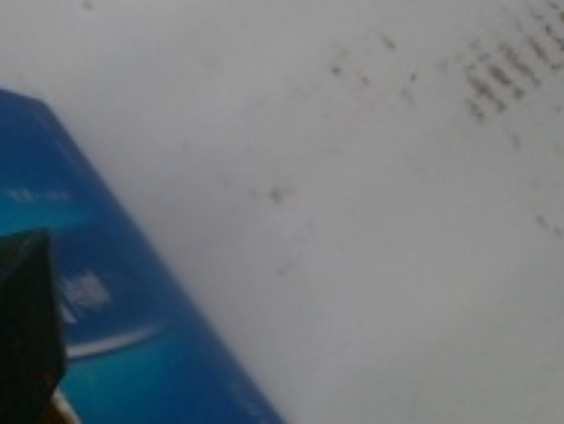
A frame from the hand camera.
nearer the camera, the point at (85, 389) or the point at (228, 413):
point at (85, 389)
nearer the camera, the point at (198, 389) or the point at (267, 347):
point at (198, 389)
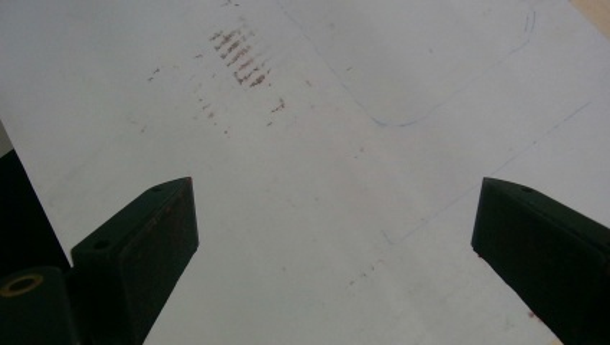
nearer the camera, the point at (186, 220) or the point at (261, 168):
point at (186, 220)
nearer the camera, the point at (97, 111) or the point at (135, 319):
point at (135, 319)
